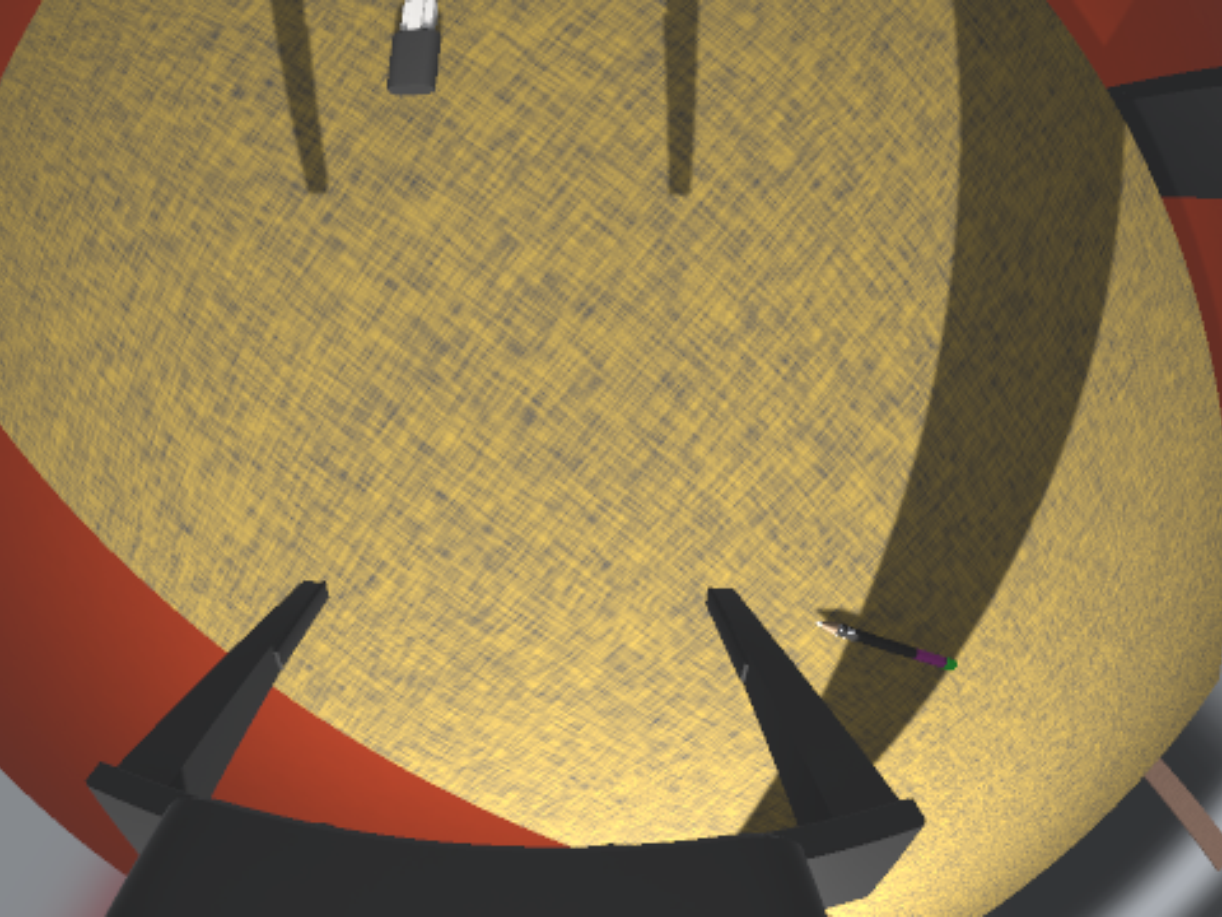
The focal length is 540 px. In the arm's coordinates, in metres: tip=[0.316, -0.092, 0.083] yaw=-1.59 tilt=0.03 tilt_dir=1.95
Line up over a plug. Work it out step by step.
Plug: pixel (416, 52)
Where the gripper would land: (530, 493)
Error right in the image ≈ -0.041 m
Error up in the image ≈ 0.170 m
Image right, in the arm's axes = (cos(yaw), sin(yaw)) = (cos(-1.59), sin(-1.59)) = (-0.019, -1.000)
Image up, in the arm's axes = (-sin(yaw), cos(yaw)) = (1.000, -0.019)
Move = error right * image right + error up * image up = -0.041 * (-0.019, -1.000) + 0.170 * (1.000, -0.019) = (0.171, 0.038) m
Target = tip + move = (0.316, -0.092) + (0.171, 0.038) = (0.487, -0.054) m
Distance to move = sqrt(0.171^2 + 0.038^2) = 0.175 m
Lined up before the move (within 0.02 m)? 0.175 >= 0.02, so no
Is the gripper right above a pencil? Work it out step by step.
Pencil: pixel (889, 645)
Where the gripper would land: (530, 493)
Error right in the image ≈ 0.184 m
Error up in the image ≈ -0.082 m
Image right, in the arm's axes = (cos(yaw), sin(yaw)) = (cos(-1.59), sin(-1.59)) = (-0.019, -1.000)
Image up, in the arm's axes = (-sin(yaw), cos(yaw)) = (1.000, -0.019)
Move = error right * image right + error up * image up = 0.184 * (-0.019, -1.000) + (-0.082) * (1.000, -0.019) = (-0.085, -0.182) m
Target = tip + move = (0.316, -0.092) + (-0.085, -0.182) = (0.231, -0.274) m
Distance to move = sqrt((-0.085)^2 + (-0.182)^2) = 0.201 m
Lined up (within 0.02 m)? 0.201 >= 0.02, so no
